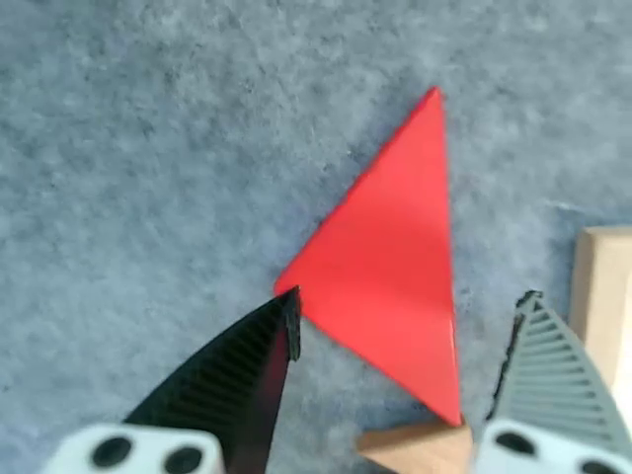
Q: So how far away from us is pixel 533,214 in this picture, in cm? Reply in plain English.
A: The z-distance from the camera to pixel 533,214 is 11.9cm.
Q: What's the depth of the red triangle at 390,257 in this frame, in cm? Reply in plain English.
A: Along the camera's viewing axis, the red triangle at 390,257 is 11.6cm out.
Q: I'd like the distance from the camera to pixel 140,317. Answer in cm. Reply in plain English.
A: From where the picture was taken, pixel 140,317 is about 13.0cm away.
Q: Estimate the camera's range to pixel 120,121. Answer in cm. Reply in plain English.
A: In camera coordinates, pixel 120,121 has a depth of 11.5cm.
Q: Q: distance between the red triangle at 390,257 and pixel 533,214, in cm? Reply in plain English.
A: Straight-line distance, the red triangle at 390,257 to pixel 533,214: 4.0cm.
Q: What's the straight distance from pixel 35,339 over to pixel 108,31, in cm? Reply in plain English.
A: distance from pixel 35,339 to pixel 108,31 is roughly 9.1cm
